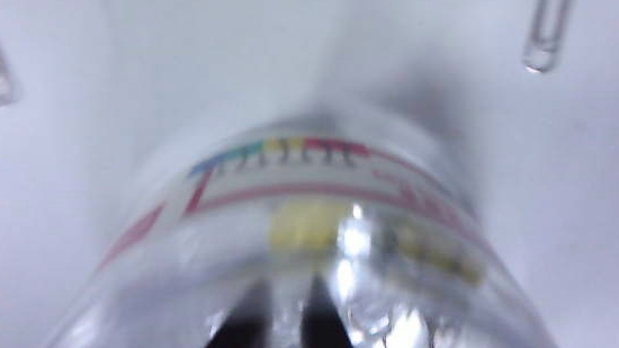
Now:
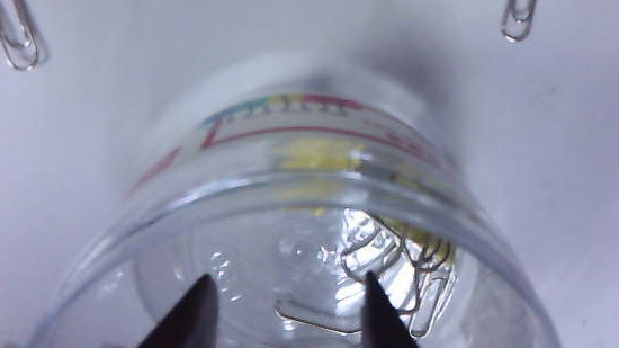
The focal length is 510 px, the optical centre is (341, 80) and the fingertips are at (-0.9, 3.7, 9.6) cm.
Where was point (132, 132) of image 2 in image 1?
[113, 179]
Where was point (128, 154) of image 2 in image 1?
[110, 204]
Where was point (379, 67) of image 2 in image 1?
[388, 103]
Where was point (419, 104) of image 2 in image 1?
[432, 142]
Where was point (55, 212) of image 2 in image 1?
[30, 269]
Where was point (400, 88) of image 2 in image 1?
[410, 125]
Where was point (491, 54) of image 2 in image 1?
[512, 88]
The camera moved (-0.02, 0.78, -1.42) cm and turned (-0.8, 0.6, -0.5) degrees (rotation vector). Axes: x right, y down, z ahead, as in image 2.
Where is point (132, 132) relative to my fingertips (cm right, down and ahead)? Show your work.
Same point in image 1: (113, 179)
Lens distortion: small
With the camera's turn undone = (113, 179) rotated by (0.8, -0.6, 0.5) degrees = (106, 170)
Disparity in y = 170 - 132 = 38 px
Pixels from centre = 170 - 80 = 90 px
Depth = (focal length * move down - pixels from centre * move ahead) / disparity = (510 * 0.78 - 90 * (-1.42)) / 38 = (397.8 - (-127.8)) / 38 = 525.6 / 38 = 13.8 cm
Right of the camera = (x - centre x) * depth / focal length = (132 - 341) * 13.8 / 510 = -5.7 cm
Down from the camera = (y - centre y) * depth / focal length = (132 - 80) * 13.8 / 510 = 1.4 cm
Offset = (right, down, depth) - fingertips = (-5.7, 1.4, 13.8) - (-0.9, 3.7, 9.6) = (-4.8, -2.3, 4.2) cm
Between the fingers? no
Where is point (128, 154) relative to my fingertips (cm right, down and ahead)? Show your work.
Same point in image 1: (110, 204)
Lens distortion: small
With the camera's turn undone = (110, 204) rotated by (0.8, -0.6, 0.5) degrees = (103, 195)
Disparity in y = 195 - 154 = 41 px
Pixels from centre = 195 - 80 = 115 px
Depth = (focal length * move down - pixels from centre * move ahead) / disparity = (510 * 0.78 - 115 * (-1.42)) / 41 = (397.8 - (-163.3)) / 41 = 561.1 / 41 = 13.7 cm
Right of the camera = (x - centre x) * depth / focal length = (128 - 341) * 13.7 / 510 = -5.7 cm
Down from the camera = (y - centre y) * depth / focal length = (154 - 80) * 13.7 / 510 = 2.0 cm
Offset = (right, down, depth) - fingertips = (-5.7, 2.0, 13.7) - (-0.9, 3.7, 9.6) = (-4.8, -1.7, 4.1) cm
Between the fingers? no
